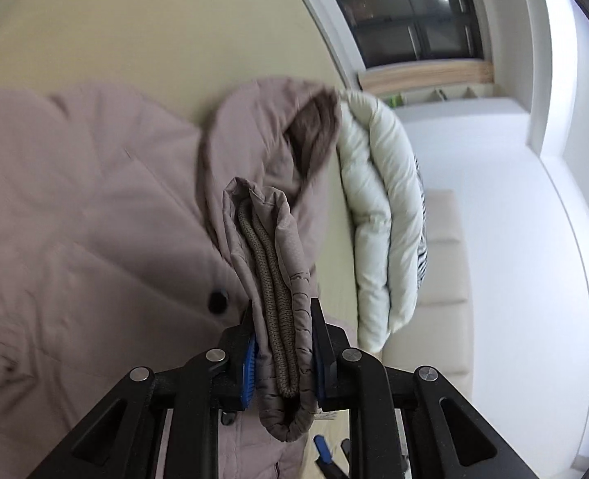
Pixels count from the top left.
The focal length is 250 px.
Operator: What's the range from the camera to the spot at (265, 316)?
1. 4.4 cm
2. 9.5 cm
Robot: 2
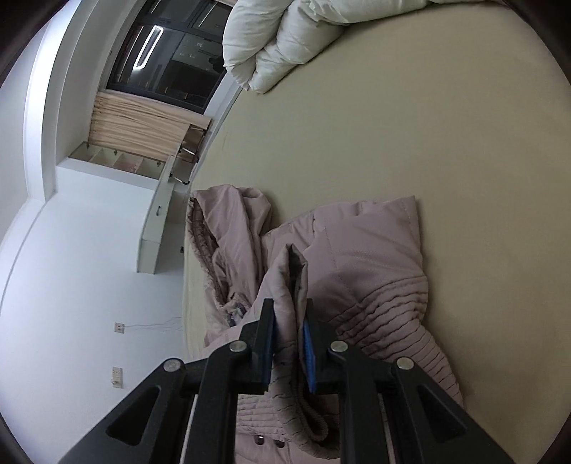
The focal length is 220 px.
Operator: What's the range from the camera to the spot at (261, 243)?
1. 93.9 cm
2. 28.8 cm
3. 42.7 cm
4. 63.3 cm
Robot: 2
